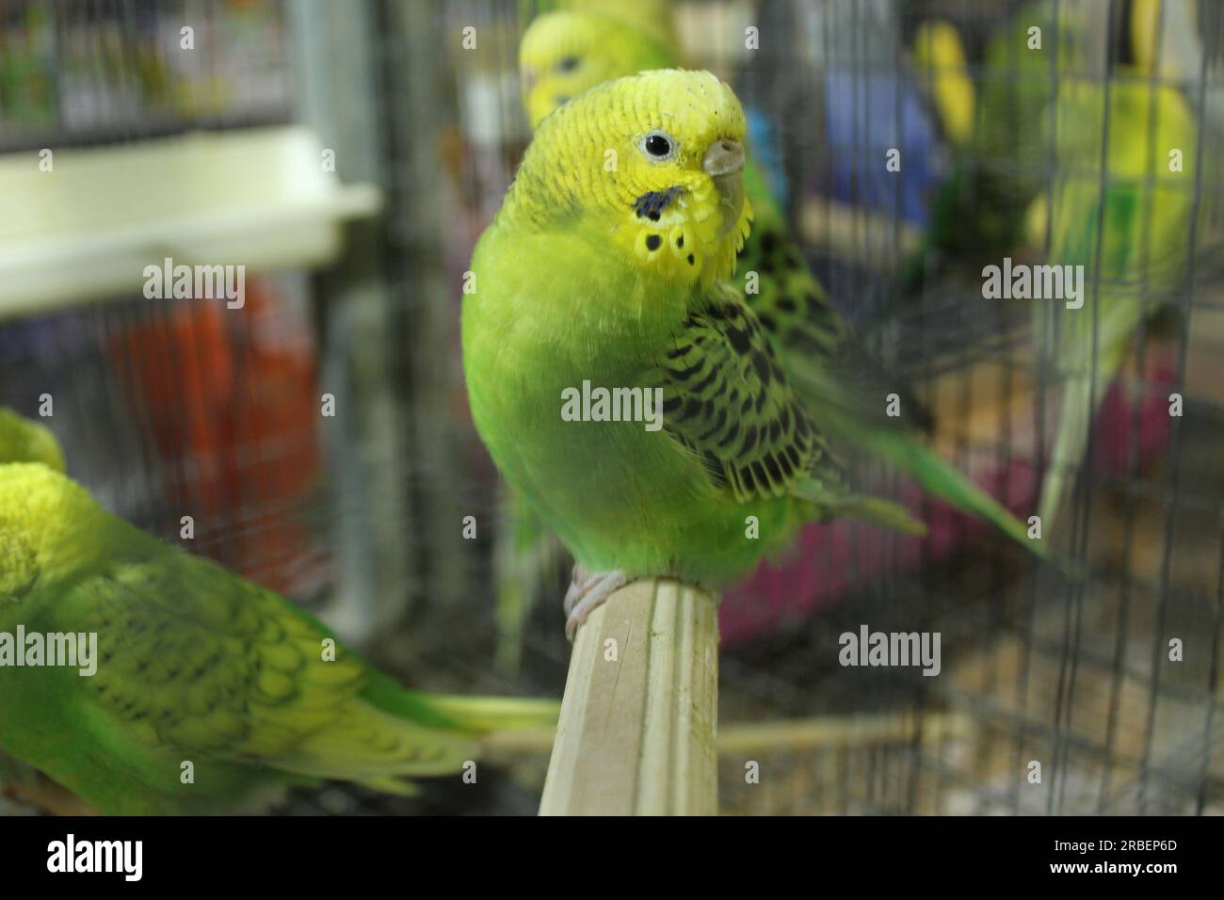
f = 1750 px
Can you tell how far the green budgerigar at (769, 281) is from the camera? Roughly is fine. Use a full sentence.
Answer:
The green budgerigar at (769, 281) lies at roughly 38 cm from the camera.
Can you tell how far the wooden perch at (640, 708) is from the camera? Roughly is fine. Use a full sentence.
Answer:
The wooden perch at (640, 708) lies at roughly 28 cm from the camera.
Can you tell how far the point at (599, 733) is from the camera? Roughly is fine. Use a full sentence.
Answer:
The point at (599, 733) lies at roughly 28 cm from the camera.
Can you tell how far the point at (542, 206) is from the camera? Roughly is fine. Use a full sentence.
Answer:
The point at (542, 206) lies at roughly 28 cm from the camera.
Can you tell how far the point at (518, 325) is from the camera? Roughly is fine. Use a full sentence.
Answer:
The point at (518, 325) lies at roughly 29 cm from the camera.
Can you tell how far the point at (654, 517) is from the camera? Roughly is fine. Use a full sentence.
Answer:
The point at (654, 517) lies at roughly 32 cm from the camera.
